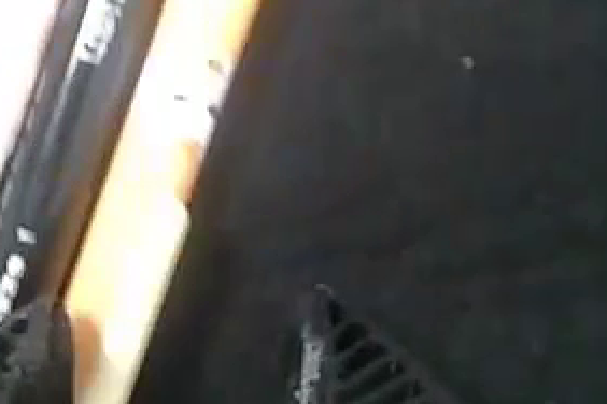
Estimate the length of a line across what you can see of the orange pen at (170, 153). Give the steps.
True size ≈ 1.2 cm
Endpoints: (118, 136), (200, 164)
Size in pixels = √((200 − 118)² + (164 − 136)²) = 87 px
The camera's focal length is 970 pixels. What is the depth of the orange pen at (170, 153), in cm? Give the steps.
Depth = focal length × true size / size in pixels = 970 × 1.2 / 87 = 13.4 cm
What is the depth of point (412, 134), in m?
0.134
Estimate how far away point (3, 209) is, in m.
0.134
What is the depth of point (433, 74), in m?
0.133
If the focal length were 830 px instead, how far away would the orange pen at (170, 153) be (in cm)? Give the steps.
Depth = focal length × true size / size in pixels = 830 × 1.2 / 87 = 11.4 cm
